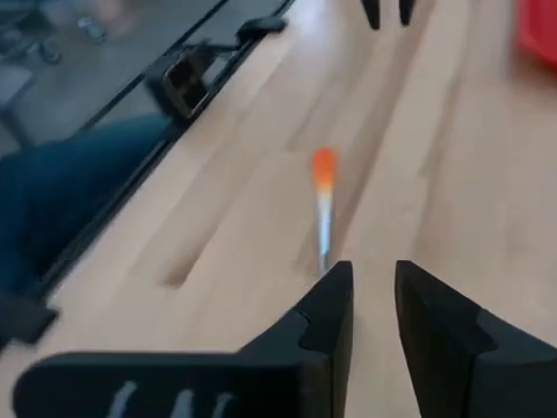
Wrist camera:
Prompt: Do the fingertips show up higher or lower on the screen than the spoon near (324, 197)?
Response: lower

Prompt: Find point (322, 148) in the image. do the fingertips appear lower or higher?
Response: lower

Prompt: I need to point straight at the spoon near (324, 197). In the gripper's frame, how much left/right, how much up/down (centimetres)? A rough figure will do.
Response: 2cm left, 3cm down

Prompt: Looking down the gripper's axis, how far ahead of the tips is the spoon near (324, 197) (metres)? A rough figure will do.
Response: 0.15m

